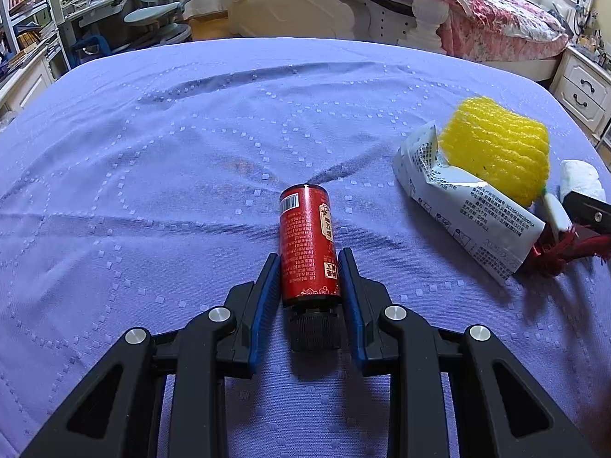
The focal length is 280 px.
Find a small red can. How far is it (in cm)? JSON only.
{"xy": [309, 269], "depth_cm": 10.2}
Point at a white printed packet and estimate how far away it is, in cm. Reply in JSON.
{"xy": [493, 227], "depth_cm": 11.0}
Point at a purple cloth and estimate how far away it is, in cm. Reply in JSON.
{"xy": [125, 200], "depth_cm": 14.6}
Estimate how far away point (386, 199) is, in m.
0.153
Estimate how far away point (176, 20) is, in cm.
201.1
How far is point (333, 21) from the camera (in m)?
0.864
